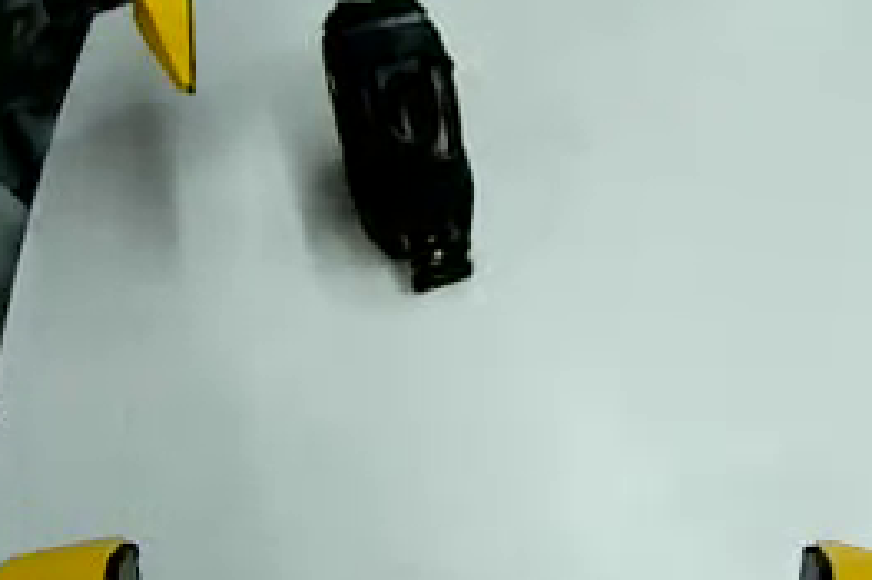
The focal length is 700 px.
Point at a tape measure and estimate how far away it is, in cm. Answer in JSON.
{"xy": [402, 134], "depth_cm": 25.8}
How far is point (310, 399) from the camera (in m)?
0.224
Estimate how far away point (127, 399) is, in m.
0.224
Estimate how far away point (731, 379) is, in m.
0.221
